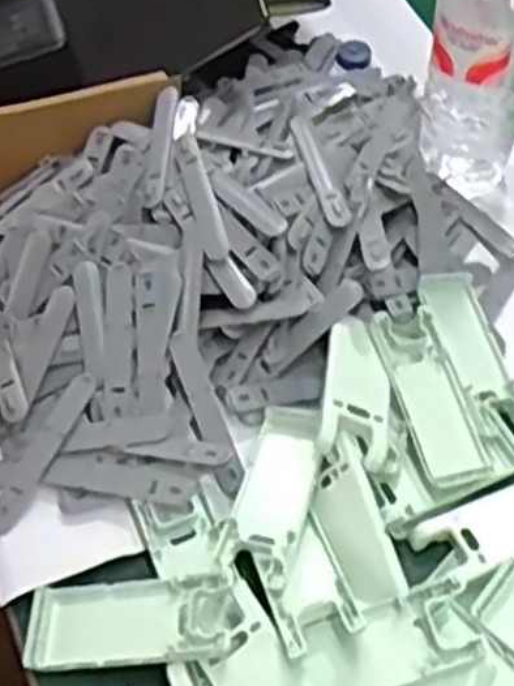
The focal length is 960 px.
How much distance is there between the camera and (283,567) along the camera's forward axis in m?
0.501

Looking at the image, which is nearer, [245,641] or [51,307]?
[245,641]

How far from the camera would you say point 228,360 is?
574mm

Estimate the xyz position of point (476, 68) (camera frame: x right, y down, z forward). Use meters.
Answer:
(0.138, -0.172, 0.587)

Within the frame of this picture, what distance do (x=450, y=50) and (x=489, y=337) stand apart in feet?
0.602

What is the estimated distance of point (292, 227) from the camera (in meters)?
0.573

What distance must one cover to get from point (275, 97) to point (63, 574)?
0.354 metres

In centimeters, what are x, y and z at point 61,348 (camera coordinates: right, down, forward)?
(-11.4, 0.3, 56.6)

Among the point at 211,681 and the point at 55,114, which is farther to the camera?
the point at 55,114

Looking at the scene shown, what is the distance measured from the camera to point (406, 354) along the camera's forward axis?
22.37 inches

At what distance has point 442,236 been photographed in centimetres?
63.4

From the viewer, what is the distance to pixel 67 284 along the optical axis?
568 millimetres

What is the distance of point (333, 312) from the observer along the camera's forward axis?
0.572m

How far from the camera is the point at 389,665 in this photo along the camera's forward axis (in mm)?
476

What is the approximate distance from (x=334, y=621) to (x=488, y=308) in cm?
24.1

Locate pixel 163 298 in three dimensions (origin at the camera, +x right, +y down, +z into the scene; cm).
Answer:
(-5.5, -2.7, 56.9)

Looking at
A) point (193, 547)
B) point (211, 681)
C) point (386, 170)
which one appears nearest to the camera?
point (211, 681)

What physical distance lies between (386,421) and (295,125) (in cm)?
21.0

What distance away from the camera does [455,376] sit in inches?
22.23

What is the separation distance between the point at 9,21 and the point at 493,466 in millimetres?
447

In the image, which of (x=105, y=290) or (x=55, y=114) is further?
(x=55, y=114)

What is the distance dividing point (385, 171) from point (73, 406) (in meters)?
0.243

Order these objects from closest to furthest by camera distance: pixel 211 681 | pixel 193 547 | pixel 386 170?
1. pixel 211 681
2. pixel 193 547
3. pixel 386 170
